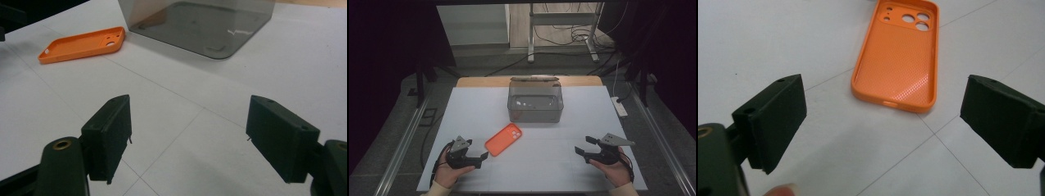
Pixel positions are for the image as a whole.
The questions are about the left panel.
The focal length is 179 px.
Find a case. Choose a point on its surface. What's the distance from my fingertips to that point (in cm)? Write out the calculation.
Where the fingertips would meet: pixel (187, 108), depth ≈ 11.2 cm
Case: pixel (82, 44), depth ≈ 34.1 cm
Forward = object depth - fingertip depth = 34.1 - 11.2 = 22.9 cm
Right of the fingertips ≈ -18.4 cm
Down from the fingertips ≈ -10.9 cm
Distance = sqrt(forward^2 + right^2 + down^2) = sqrt(22.9^2 + (-18.4)^2 + (-10.9)^2) = 31.3 cm
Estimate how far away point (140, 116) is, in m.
0.197
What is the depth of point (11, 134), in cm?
20.7
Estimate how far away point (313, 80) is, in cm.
19.5
